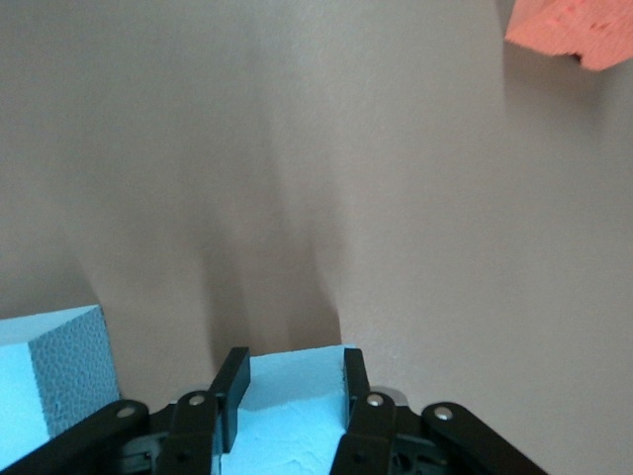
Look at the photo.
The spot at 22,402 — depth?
Estimated at 15 cm.

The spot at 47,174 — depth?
Estimated at 19 cm.

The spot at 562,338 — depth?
Estimated at 23 cm.

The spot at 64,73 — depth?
Estimated at 19 cm.

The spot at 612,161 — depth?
Estimated at 22 cm.

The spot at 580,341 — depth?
Estimated at 23 cm.

